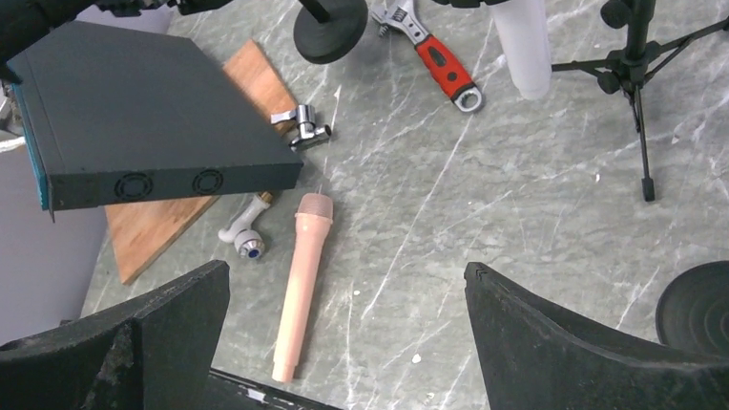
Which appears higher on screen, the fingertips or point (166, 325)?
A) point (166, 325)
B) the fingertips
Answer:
B
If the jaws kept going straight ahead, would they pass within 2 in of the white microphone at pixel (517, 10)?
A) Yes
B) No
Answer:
B
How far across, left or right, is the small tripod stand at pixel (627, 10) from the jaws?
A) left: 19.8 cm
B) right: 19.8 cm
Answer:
B
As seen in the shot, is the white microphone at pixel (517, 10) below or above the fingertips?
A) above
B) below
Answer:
A
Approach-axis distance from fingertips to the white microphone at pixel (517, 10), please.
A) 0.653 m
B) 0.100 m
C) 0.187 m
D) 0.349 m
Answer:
C
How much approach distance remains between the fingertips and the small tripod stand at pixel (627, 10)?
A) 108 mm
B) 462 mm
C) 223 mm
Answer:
C
